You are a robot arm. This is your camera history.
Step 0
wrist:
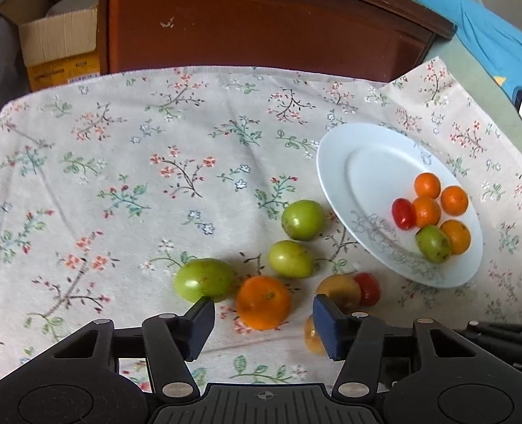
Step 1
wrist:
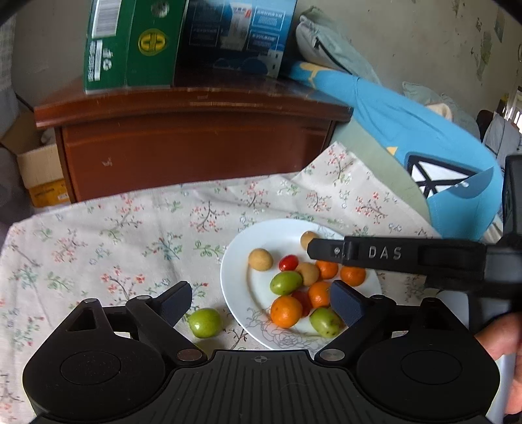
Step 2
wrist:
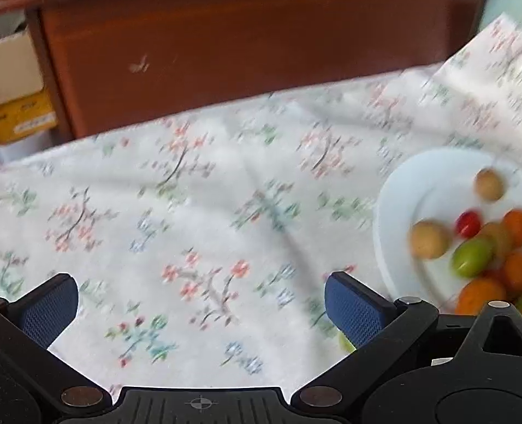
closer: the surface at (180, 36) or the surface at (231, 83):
the surface at (180, 36)
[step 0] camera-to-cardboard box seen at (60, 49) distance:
12.5 inches
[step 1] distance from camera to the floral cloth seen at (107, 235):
10.8 inches
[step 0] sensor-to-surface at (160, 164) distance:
9.4 inches
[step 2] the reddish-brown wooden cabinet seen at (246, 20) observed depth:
11.3 inches
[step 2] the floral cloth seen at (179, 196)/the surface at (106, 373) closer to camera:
the surface at (106, 373)
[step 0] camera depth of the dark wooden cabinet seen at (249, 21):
11.3 inches
